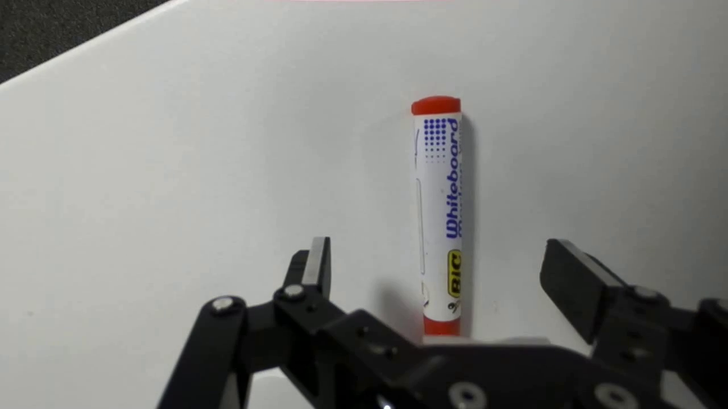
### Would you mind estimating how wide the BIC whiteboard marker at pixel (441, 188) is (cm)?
1.8

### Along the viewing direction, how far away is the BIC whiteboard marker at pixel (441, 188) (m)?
0.172

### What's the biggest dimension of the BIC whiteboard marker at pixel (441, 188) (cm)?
10.9

